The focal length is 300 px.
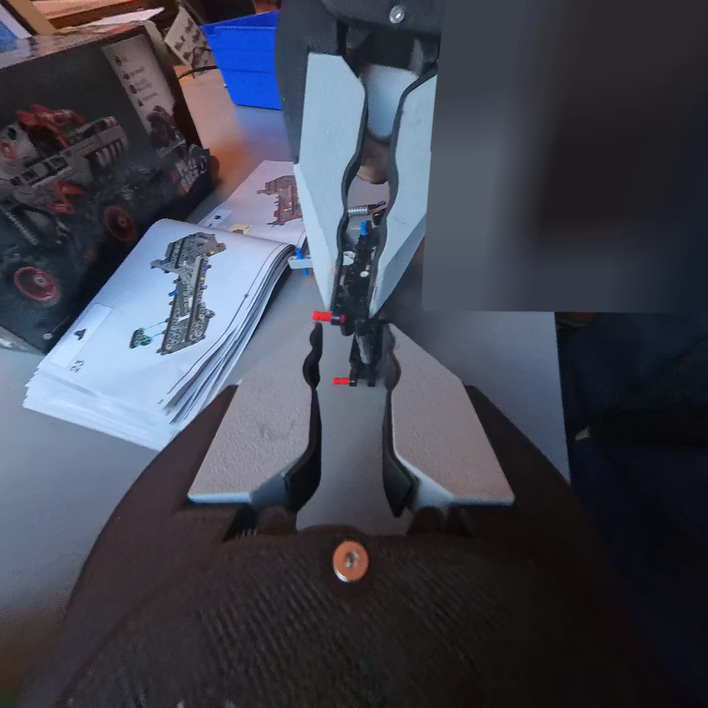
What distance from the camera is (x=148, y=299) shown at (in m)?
0.237

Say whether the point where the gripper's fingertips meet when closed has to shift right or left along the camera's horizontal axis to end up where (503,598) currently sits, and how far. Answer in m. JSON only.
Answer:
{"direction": "right", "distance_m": 0.023}

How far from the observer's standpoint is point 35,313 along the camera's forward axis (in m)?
0.214

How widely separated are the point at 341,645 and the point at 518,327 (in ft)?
0.753

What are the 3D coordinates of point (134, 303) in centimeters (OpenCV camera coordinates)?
(-17.4, -4.0, 23.6)

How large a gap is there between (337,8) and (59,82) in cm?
23.0

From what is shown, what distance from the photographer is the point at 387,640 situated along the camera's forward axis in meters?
0.042

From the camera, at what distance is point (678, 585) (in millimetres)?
167

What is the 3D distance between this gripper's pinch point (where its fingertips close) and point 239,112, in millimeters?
612

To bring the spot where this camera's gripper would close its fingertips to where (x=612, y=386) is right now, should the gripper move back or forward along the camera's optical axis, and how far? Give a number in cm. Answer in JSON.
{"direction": "forward", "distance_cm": 8.6}

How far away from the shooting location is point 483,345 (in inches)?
8.50

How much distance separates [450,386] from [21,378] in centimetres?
30.2

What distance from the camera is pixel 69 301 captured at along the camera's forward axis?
23.5cm

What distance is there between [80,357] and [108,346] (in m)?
0.020

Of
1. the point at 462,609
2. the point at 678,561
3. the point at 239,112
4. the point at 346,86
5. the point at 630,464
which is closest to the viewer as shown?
the point at 462,609

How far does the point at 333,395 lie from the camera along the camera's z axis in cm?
19.8

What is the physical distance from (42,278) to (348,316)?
0.774 ft

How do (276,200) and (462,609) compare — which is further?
(276,200)

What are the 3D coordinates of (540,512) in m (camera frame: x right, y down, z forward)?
(0.038, 0.032, 0.061)

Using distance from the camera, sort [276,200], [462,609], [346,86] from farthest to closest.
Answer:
[276,200], [346,86], [462,609]

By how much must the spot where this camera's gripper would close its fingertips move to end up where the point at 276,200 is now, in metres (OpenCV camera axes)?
(-0.090, -0.166, 0.196)

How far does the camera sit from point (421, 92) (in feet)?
0.392

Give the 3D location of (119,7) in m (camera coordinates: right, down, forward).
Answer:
(-1.107, -1.636, 1.403)

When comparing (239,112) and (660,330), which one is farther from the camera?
(239,112)

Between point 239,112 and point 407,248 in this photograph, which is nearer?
point 407,248

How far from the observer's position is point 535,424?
7.10 inches

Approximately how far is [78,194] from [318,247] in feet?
0.756
